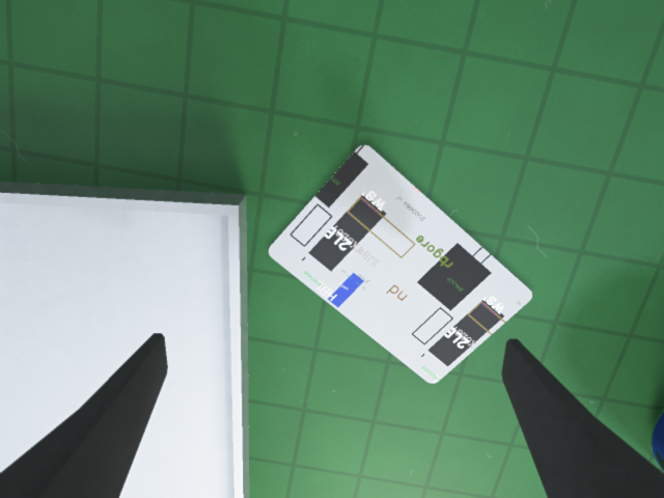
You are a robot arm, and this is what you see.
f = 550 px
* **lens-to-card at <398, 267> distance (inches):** 8
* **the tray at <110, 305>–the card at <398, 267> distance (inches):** 4
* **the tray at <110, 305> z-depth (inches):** 8
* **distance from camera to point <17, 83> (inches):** 7
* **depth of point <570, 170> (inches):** 7
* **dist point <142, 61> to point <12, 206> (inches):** 3
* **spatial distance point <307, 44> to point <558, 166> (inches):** 4
